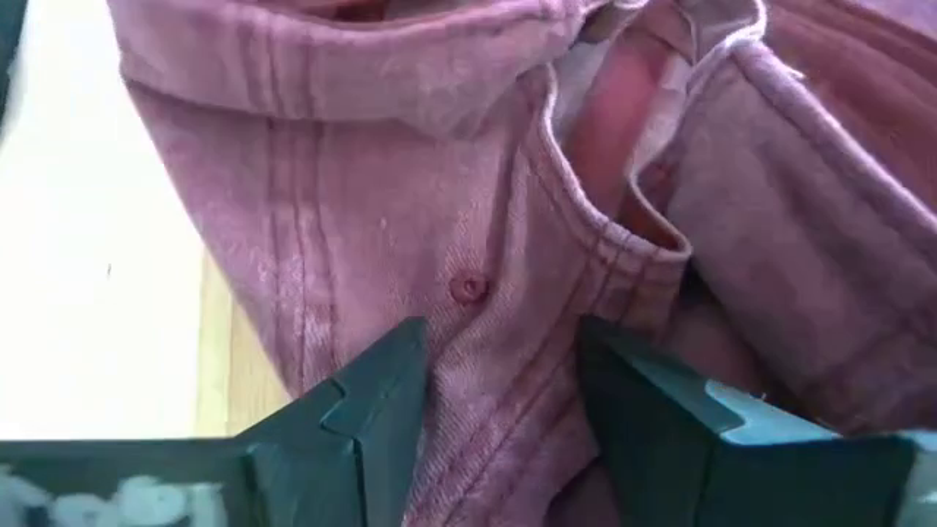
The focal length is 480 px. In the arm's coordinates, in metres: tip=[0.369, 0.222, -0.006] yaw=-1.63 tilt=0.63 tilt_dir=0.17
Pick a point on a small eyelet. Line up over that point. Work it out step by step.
Small eyelet: at (469, 289)
Spot straight below the gripper: (511, 345)
Error right in the image ≈ -0.009 m
Error up in the image ≈ 0.012 m
Image right, in the arm's axes = (cos(yaw), sin(yaw)) = (cos(-1.63), sin(-1.63)) = (-0.059, -0.998)
Image up, in the arm's axes = (-sin(yaw), cos(yaw)) = (0.998, -0.059)
Move = error right × image right + error up × image up = -0.009 × (-0.059, -0.998) + 0.012 × (0.998, -0.059) = (0.013, 0.008) m
New position = tip + move = (0.369, 0.222) + (0.013, 0.008) = (0.382, 0.230) m
Distance to move = √(0.013² + 0.008²) = 0.015 m
Lined up to begin with (within 0.02 m)? 0.015 < 0.02, so yes
